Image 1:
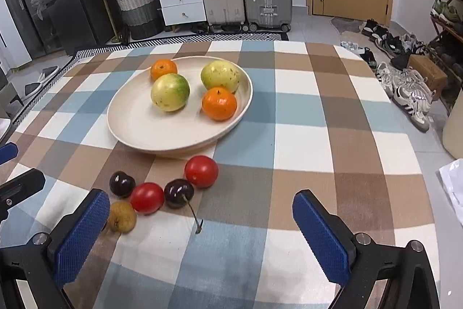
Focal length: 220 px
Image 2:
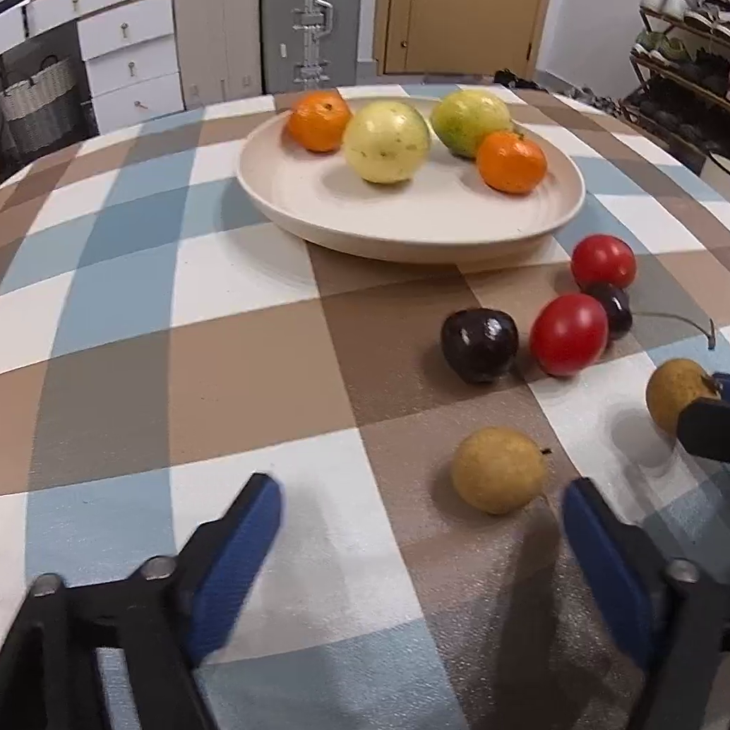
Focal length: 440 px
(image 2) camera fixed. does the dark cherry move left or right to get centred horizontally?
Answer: left
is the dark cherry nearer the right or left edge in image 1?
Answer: left
